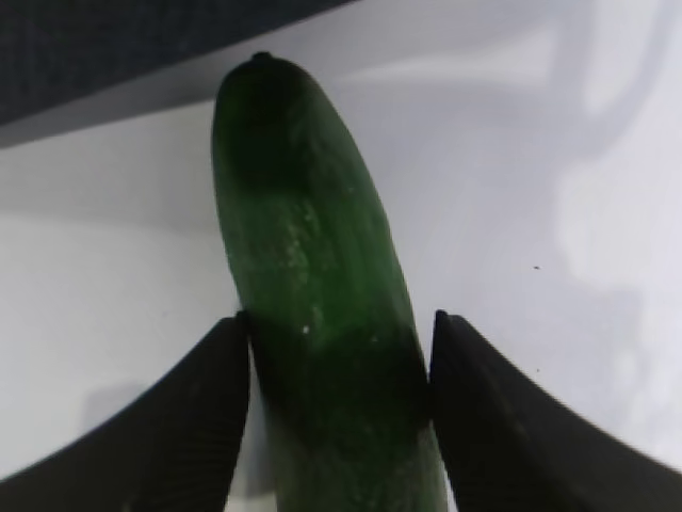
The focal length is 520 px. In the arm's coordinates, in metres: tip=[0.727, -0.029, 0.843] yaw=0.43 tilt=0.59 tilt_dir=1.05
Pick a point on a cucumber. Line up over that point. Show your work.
Cucumber: at (309, 289)
Spot straight below the gripper: (338, 346)
Offset right in the image ≈ -0.013 m
Offset up in the image ≈ 0.017 m
Image right, in the arm's axes = (cos(yaw), sin(yaw)) = (cos(0.43), sin(0.43)) = (0.909, 0.417)
Image up, in the arm's axes = (-sin(yaw), cos(yaw)) = (-0.417, 0.909)
Move = offset right * image right + offset up * image up = -0.013 * (0.909, 0.417) + 0.017 * (-0.417, 0.909) = (-0.019, 0.010) m
New position = tip + move = (0.727, -0.029) + (-0.019, 0.010) = (0.708, -0.019) m
Distance to move = sqrt((-0.019)^2 + 0.010^2) = 0.021 m
Lined up before the move (within 0.02 m)? 0.021 >= 0.02, so no
